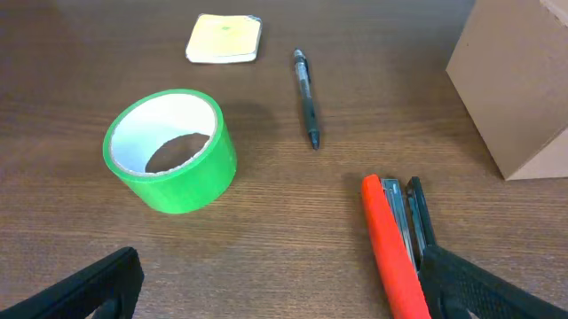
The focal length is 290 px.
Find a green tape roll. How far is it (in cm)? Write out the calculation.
Pixel: (178, 112)
Opposite edges: (149, 95), (188, 211)
Size in pixels = √((188 − 149)² + (211 − 95)²) = 122 px
Real size ≈ 9.8 cm
Distance from the camera = focal length × real size / size in pixels = 290 × 9.8 / 122 = 23.3 cm
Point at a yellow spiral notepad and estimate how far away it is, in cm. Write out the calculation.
Pixel: (225, 35)
Opposite edges: (190, 38), (258, 40)
Size in pixels = √((258 − 190)² + (40 − 38)²) = 68 px
Real size ≈ 8.5 cm
Distance from the camera = focal length × real size / size in pixels = 290 × 8.5 / 68 = 36.2 cm
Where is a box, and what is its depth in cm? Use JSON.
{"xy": [508, 66], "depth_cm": 21.0}
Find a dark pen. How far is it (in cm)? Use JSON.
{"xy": [300, 62], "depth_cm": 31.2}
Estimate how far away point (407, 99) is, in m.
0.28
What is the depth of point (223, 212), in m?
0.23
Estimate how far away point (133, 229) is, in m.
0.22
